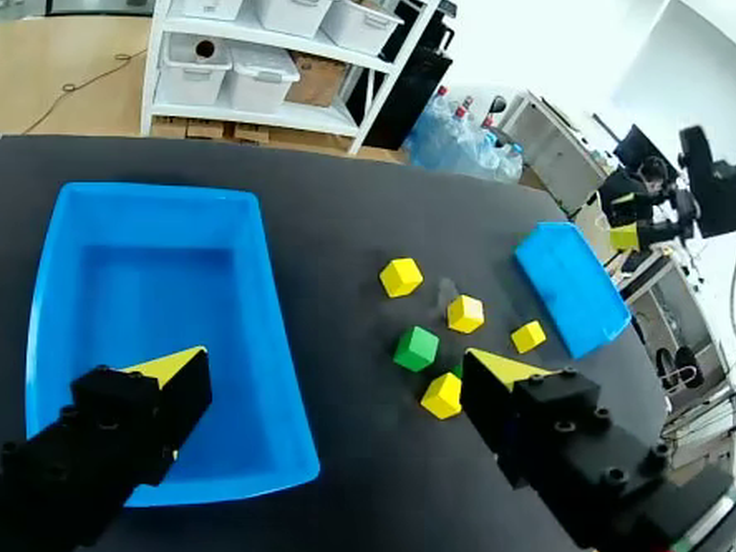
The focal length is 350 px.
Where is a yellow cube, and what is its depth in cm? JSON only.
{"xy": [401, 276], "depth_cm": 36.2}
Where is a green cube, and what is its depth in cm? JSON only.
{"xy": [415, 350], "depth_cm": 30.1}
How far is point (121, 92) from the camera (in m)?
1.48
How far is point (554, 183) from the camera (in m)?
2.53
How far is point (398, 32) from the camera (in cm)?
156.3
